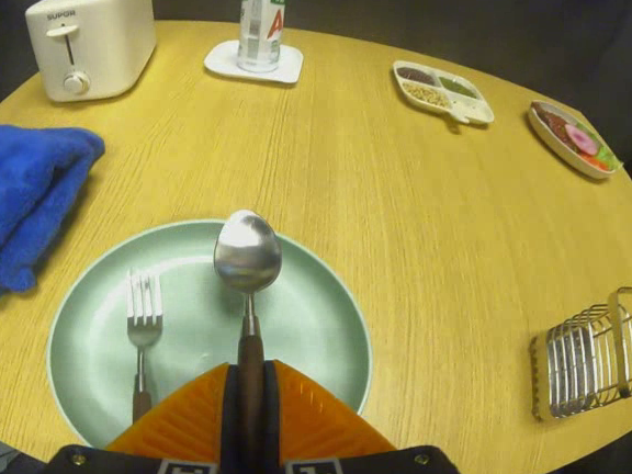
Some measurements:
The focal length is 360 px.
point (38, 421) depth (m):
0.142
viewer distance to point (480, 268) (m):
0.295
depth at point (453, 151) (m):
0.404
point (251, 58) camera distance (m):
0.415
depth at point (309, 272) (m):
0.240
